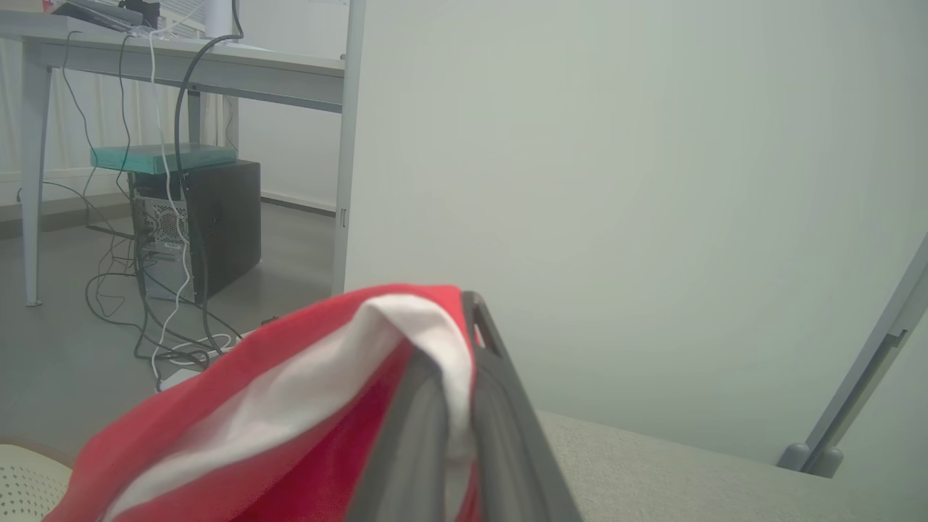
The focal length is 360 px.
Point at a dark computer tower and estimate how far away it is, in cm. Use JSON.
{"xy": [217, 198], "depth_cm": 122.4}
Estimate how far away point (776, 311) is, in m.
0.590
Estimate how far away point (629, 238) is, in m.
0.599
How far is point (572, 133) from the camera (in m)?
0.567
